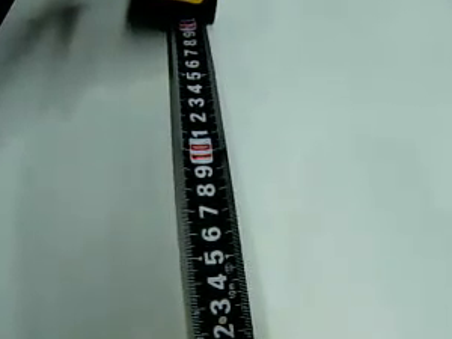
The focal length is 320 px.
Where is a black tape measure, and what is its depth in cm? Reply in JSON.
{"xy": [213, 261], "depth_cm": 12.2}
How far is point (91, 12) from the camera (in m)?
0.204
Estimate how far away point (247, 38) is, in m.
0.182
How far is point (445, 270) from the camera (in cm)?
13.3
